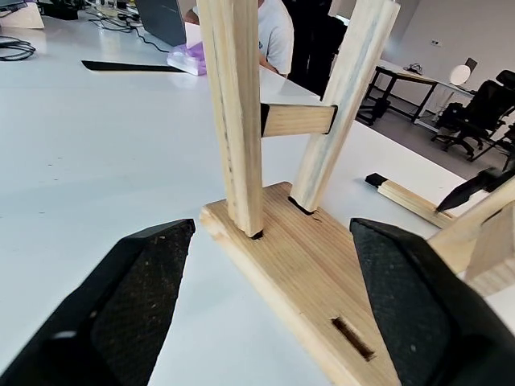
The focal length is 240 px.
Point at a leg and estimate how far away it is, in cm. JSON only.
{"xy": [374, 16], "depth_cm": 20.3}
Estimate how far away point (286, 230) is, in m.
0.26
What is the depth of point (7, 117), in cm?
31.6
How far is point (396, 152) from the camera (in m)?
0.62
